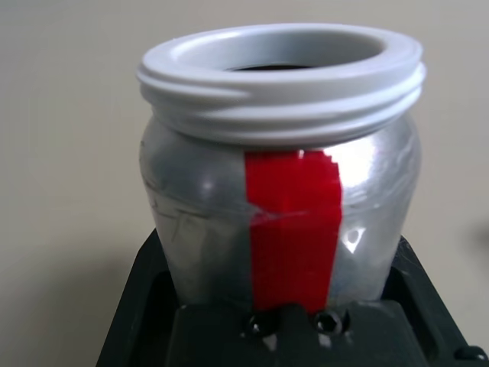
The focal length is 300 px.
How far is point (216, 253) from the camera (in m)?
0.06
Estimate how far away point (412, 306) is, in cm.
7.4
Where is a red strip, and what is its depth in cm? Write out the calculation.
Location: (294, 186)
Opposite edges: (250, 232), (338, 230)
Apparent size = √((338 - 250)² + (232 - 230)²) = 88 px
Real size ≈ 1.7 cm
Distance = focal length · real size / apparent size = 300 · 1.7 / 88 = 5.8 cm
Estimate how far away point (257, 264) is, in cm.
6.0
